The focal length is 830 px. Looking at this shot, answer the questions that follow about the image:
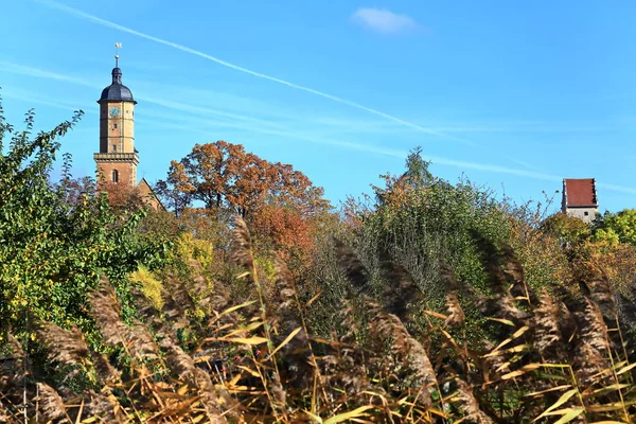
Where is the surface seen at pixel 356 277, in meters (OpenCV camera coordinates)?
(0.16, 0.26, 3.35)

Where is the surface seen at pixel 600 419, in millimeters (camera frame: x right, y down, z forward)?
(1079, 792, 3186)

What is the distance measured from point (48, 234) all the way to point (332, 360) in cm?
1346

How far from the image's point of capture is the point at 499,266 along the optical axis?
349 centimetres

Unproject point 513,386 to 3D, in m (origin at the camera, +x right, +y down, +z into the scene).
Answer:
(0.82, 0.73, 3.49)

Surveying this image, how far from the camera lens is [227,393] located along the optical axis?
125 inches

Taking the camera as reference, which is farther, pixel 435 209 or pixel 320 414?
pixel 435 209

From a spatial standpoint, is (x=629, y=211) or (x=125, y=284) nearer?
(x=125, y=284)

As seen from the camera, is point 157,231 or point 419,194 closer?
point 419,194

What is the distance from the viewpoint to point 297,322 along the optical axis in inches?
134

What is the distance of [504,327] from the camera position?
3.54m

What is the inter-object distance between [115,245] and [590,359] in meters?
13.0

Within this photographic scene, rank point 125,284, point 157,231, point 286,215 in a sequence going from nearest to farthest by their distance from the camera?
point 125,284 → point 157,231 → point 286,215

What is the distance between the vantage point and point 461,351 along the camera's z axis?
343 centimetres

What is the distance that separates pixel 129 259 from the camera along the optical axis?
50.4 feet

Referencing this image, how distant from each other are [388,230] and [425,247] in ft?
8.43

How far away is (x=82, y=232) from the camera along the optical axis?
15570 mm

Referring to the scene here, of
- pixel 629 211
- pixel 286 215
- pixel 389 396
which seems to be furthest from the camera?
pixel 629 211

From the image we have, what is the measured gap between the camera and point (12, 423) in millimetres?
4043

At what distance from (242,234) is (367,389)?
2.53ft

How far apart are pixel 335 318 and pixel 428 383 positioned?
18132 mm

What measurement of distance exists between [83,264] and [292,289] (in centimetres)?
1197

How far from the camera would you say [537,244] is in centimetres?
2959
